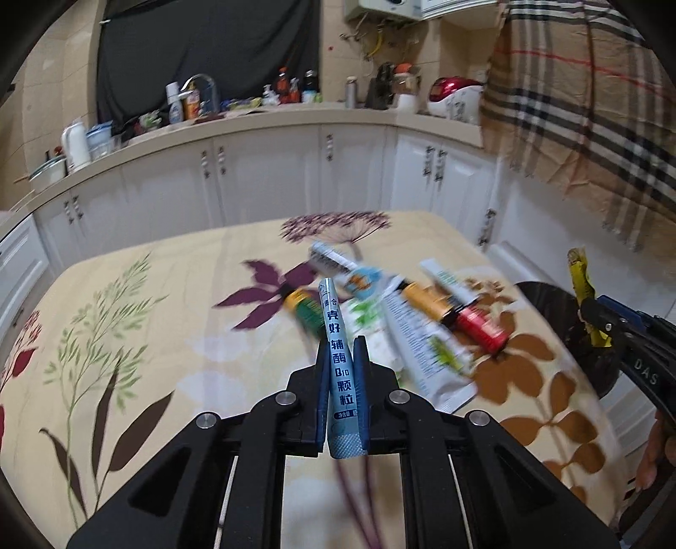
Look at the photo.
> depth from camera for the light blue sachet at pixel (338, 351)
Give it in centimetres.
10.8
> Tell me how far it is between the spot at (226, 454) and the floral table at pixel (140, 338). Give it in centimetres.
21.8
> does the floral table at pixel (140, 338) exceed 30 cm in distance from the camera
No.
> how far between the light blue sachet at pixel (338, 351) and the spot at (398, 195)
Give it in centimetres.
115.4
